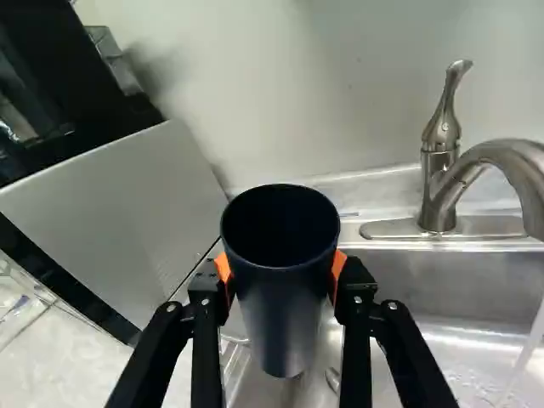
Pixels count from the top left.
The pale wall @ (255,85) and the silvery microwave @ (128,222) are 0.37 m apart.
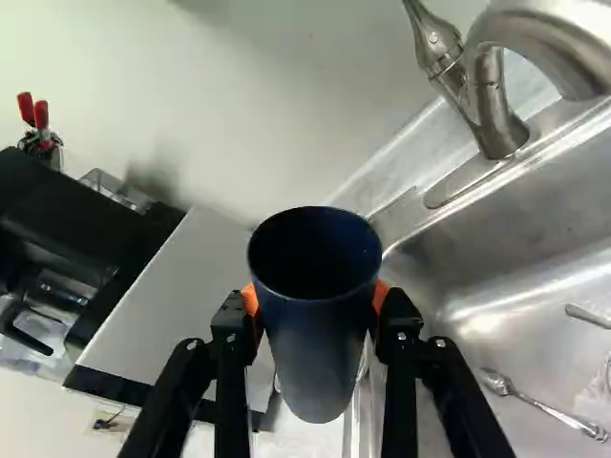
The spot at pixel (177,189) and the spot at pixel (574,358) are 0.83 m apart.
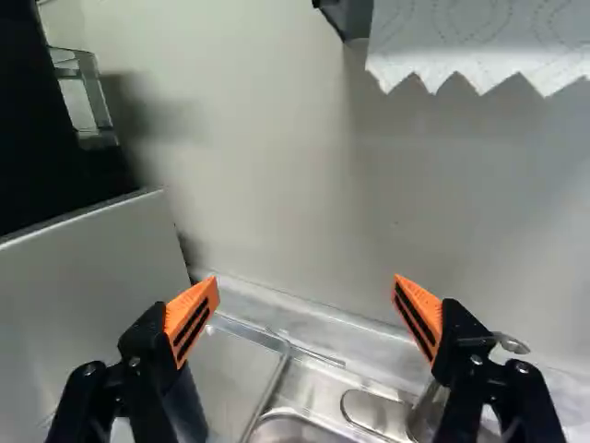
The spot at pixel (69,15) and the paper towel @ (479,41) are 0.66 m apart.
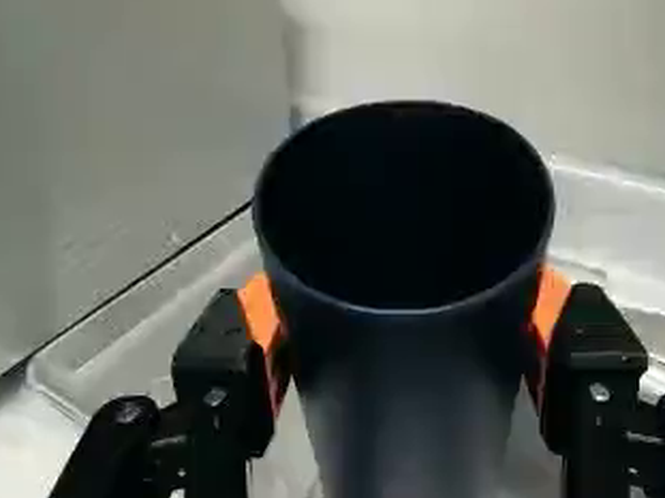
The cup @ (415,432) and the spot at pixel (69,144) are 0.32 m apart.
